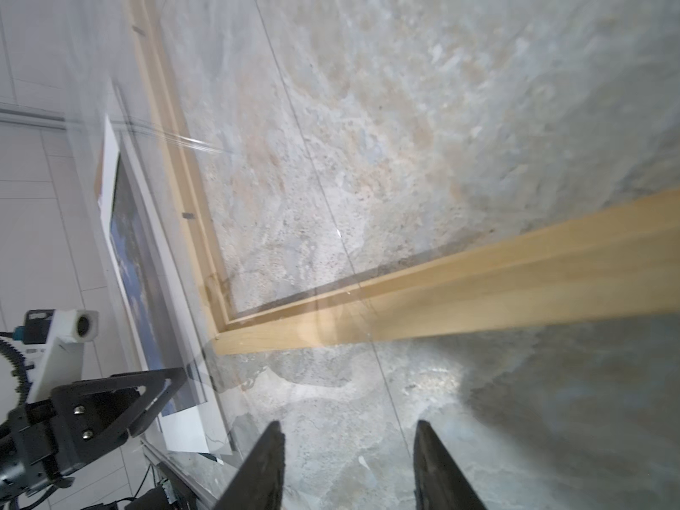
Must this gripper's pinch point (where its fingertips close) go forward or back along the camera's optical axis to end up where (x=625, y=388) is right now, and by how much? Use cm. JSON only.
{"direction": "back", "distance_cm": 2.4}

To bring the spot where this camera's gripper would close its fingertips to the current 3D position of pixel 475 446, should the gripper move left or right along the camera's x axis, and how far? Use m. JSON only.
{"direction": "right", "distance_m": 0.046}

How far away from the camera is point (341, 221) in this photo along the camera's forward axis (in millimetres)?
129

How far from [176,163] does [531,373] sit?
0.929ft

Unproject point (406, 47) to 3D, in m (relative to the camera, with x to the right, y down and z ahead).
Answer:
(0.022, -0.064, 0.098)

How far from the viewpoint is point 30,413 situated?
0.247 m

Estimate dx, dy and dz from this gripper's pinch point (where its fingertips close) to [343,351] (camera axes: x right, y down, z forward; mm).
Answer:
(-1, -12, 49)

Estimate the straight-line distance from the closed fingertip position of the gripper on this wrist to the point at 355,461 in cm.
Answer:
6.9

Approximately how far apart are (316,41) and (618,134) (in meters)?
0.112

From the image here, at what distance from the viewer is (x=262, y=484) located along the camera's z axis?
0.067m

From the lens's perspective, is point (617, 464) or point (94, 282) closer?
point (617, 464)

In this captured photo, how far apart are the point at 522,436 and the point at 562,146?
0.080 meters

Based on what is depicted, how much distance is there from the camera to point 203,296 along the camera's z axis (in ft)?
0.723

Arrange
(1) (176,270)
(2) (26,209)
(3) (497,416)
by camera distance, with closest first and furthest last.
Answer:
1. (3) (497,416)
2. (1) (176,270)
3. (2) (26,209)

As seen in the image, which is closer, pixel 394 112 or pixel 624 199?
pixel 624 199

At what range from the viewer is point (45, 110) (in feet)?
2.343

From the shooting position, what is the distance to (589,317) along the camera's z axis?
2.45 inches

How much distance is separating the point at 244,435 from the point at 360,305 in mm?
204

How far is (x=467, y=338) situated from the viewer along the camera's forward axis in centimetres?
9.4

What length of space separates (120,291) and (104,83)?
1.136ft

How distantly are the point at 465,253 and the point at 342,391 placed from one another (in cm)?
9.3

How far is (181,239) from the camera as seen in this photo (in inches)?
11.04

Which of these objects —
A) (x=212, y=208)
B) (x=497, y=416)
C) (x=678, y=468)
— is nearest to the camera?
(x=678, y=468)

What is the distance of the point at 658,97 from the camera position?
60 millimetres

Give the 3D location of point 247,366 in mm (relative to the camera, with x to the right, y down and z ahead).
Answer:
(-71, 81, 219)

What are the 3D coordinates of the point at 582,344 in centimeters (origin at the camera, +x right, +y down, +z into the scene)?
(6.5, 2.2, 7.2)
